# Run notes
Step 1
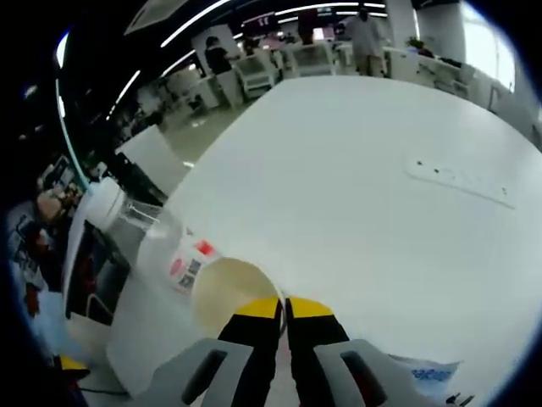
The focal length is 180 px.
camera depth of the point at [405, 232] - 17.4 cm
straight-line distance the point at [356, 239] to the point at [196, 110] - 420.6 cm
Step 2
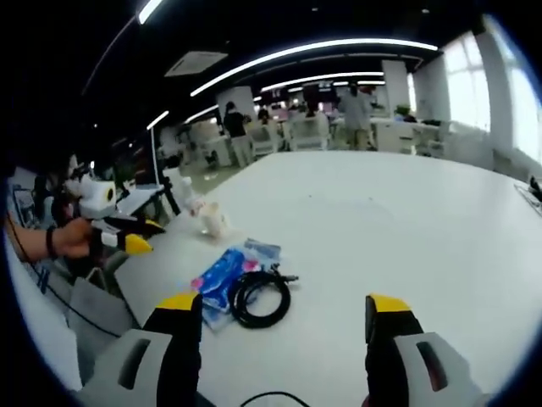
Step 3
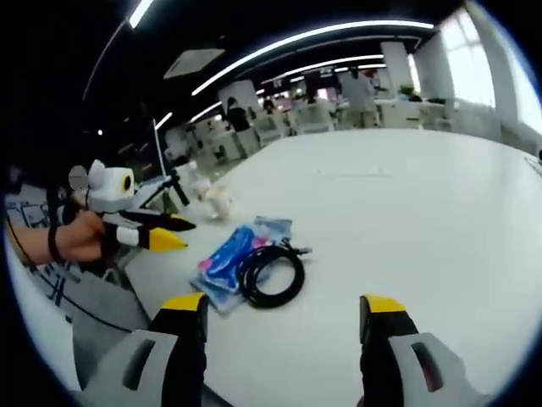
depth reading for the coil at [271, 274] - 28.8 cm
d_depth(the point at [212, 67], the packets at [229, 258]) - 284.1 cm
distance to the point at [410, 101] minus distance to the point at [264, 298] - 181.7 cm
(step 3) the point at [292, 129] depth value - 285.3 cm
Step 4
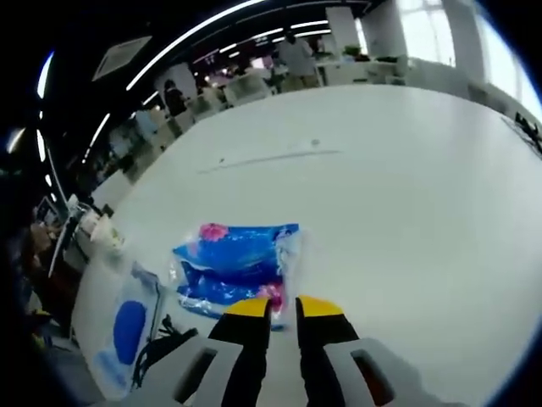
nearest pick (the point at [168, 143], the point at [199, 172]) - the point at [199, 172]
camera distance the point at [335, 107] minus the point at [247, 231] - 21.3 cm
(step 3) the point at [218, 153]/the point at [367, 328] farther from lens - the point at [218, 153]
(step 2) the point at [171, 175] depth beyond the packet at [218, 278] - 144.9 cm
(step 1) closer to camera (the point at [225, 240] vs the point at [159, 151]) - the point at [225, 240]
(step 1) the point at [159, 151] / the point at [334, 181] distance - 165.1 cm
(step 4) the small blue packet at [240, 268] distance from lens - 15.4 cm
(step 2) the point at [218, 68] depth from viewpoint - 314.8 cm
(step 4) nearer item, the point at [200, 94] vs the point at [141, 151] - the point at [200, 94]
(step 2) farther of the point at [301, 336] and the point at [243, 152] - the point at [243, 152]
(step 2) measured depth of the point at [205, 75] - 330.5 cm
